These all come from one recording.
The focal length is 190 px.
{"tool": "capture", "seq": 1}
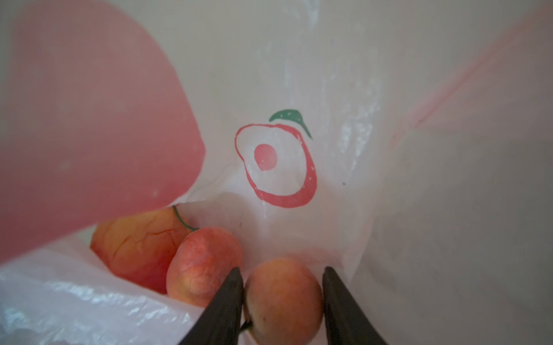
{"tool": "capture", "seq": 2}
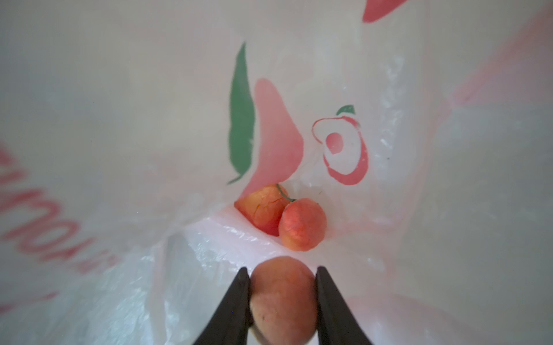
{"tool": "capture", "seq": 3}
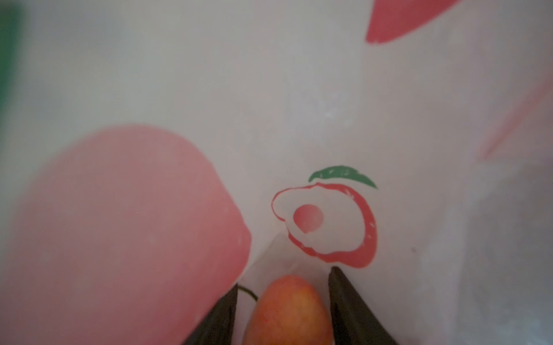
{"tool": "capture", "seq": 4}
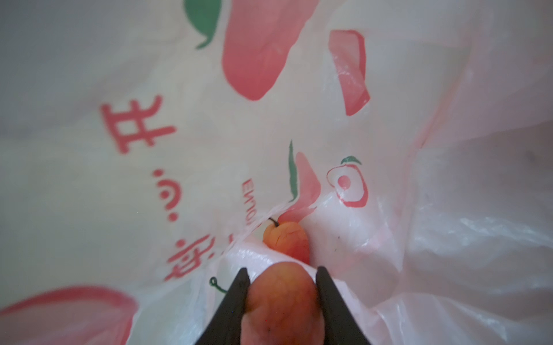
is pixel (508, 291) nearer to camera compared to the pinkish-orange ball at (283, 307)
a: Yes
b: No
b: No
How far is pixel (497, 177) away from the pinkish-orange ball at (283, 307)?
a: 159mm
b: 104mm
a: 159mm
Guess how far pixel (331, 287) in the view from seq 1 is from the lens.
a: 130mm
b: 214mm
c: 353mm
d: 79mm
d: 79mm
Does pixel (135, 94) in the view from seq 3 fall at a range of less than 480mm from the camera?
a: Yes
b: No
a: Yes
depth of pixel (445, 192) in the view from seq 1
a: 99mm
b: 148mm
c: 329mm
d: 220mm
a: 99mm
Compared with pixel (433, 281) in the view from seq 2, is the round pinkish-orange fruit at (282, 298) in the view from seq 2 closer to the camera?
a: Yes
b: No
a: Yes
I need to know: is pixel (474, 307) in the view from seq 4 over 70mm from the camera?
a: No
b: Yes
b: Yes
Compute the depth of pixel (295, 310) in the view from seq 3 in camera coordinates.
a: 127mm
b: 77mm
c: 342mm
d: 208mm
b: 77mm
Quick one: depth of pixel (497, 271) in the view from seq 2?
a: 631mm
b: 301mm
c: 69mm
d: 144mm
d: 144mm
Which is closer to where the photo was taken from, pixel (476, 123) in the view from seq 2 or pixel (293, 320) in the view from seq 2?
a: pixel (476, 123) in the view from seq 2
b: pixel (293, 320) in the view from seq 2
b: pixel (293, 320) in the view from seq 2
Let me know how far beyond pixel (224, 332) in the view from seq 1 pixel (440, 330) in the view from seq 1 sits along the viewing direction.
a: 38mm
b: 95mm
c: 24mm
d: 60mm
c: 24mm
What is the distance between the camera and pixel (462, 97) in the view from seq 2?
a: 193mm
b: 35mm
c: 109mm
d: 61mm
a: 193mm
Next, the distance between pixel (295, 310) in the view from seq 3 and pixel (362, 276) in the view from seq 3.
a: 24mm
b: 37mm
b: 37mm
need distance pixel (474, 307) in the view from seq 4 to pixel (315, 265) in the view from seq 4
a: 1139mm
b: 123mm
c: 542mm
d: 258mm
b: 123mm
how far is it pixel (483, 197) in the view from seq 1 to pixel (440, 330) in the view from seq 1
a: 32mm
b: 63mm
b: 63mm
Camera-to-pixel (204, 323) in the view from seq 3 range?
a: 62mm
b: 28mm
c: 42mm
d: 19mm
a: 62mm
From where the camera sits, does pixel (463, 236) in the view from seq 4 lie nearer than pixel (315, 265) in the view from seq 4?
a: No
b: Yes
b: Yes
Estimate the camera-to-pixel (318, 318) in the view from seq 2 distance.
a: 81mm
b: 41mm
a: 81mm
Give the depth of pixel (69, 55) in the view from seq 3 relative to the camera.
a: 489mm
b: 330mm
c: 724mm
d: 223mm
d: 223mm
